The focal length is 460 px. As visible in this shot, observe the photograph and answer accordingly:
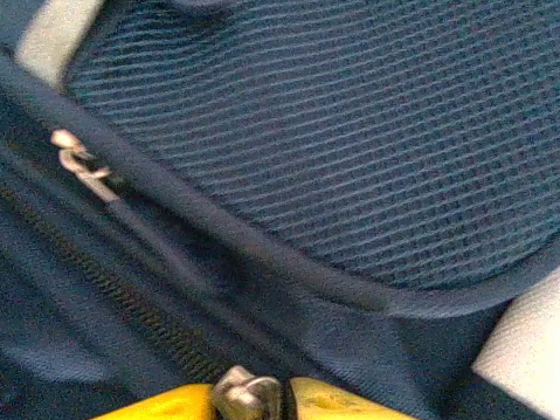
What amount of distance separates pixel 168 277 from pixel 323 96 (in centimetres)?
4.8

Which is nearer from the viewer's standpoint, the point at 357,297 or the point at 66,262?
the point at 357,297

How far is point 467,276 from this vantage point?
78mm

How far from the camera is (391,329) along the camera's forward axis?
0.306 feet

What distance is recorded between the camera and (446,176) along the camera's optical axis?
8.1cm

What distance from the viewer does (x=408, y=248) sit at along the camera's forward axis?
0.080m

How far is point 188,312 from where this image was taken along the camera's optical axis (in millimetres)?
96

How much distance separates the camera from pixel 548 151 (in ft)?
0.267

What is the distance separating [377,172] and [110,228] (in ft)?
0.183

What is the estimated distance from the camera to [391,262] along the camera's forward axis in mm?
80

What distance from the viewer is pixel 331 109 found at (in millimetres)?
84

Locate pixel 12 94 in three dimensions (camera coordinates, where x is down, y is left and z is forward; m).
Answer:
(-0.022, 0.051, 0.084)

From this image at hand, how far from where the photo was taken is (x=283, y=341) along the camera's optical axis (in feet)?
0.314

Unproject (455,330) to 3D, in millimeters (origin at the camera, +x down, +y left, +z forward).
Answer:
(24, -34, 91)

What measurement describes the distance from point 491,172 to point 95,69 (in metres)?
0.072

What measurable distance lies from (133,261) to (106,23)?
0.047 meters

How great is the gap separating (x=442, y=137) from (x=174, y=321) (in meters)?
0.063

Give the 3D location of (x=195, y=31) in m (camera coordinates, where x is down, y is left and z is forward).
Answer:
(-0.033, 0.016, 0.087)

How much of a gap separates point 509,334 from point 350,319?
0.029m
